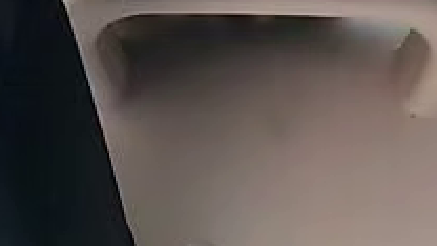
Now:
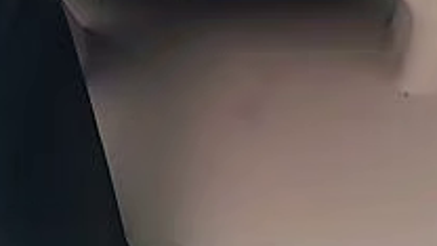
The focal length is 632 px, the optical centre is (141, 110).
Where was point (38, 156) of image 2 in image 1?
on the gripper
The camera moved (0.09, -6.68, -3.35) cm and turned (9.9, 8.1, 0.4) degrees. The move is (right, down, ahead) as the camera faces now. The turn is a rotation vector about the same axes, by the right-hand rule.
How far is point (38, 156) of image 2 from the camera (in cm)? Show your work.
In image 1: it moves with the camera, so can't triangulate
Depth by eye ≈ 6.0 cm
